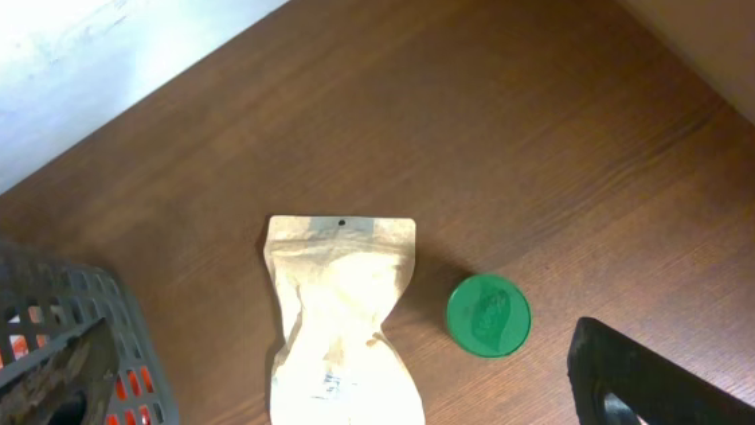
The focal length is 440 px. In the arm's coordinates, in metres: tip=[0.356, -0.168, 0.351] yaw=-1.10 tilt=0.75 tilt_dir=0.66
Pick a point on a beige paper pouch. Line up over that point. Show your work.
Beige paper pouch: at (340, 257)
Going straight down, the gripper lands at: (410, 322)
Gap right in the image ≈ -0.065 m
Gap up in the image ≈ 0.061 m
Image right, in the arm's axes = (cos(yaw), sin(yaw)) = (cos(-1.10), sin(-1.10)) = (0.454, -0.891)
Image up, in the arm's axes = (-sin(yaw), cos(yaw)) = (0.891, 0.454)
Move = gap right * image right + gap up * image up = -0.065 * (0.454, -0.891) + 0.061 * (0.891, 0.454) = (0.025, 0.086) m
Goal = tip + move = (0.356, -0.168) + (0.025, 0.086) = (0.381, -0.082) m
Distance to move = sqrt(0.025^2 + 0.086^2) = 0.090 m
Lined up already (within 0.02 m)? 0.090 >= 0.02, so no
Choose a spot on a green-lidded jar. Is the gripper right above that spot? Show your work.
Green-lidded jar: at (489, 316)
Going straight down, the gripper lands at: (410, 322)
Gap right in the image ≈ 0.066 m
Gap up in the image ≈ 0.006 m
Image right, in the arm's axes = (cos(yaw), sin(yaw)) = (cos(-1.10), sin(-1.10)) = (0.454, -0.891)
Image up, in the arm's axes = (-sin(yaw), cos(yaw)) = (0.891, 0.454)
Move = gap right * image right + gap up * image up = 0.066 * (0.454, -0.891) + 0.006 * (0.891, 0.454) = (0.035, -0.056) m
Goal = tip + move = (0.356, -0.168) + (0.035, -0.056) = (0.391, -0.224) m
Distance to move = sqrt(0.035^2 + (-0.056)^2) = 0.066 m
Lined up (within 0.02 m)? 0.066 >= 0.02, so no
